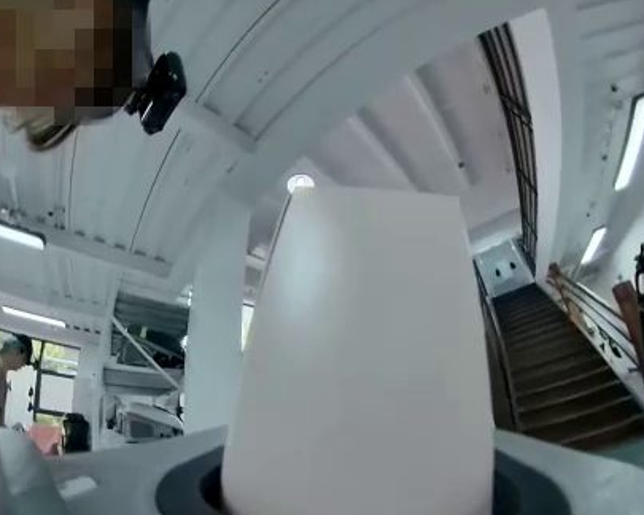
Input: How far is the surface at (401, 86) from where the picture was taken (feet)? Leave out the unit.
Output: 15.0
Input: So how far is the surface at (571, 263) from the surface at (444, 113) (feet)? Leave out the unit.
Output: 14.2
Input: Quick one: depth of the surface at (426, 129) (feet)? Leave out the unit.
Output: 17.6
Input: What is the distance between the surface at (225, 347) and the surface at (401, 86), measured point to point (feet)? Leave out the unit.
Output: 18.9
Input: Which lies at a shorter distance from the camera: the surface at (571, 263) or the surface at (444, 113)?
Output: surface at (571, 263)
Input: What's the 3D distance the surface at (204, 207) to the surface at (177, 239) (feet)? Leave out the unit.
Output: 2.3
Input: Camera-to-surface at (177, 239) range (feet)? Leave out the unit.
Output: 8.3
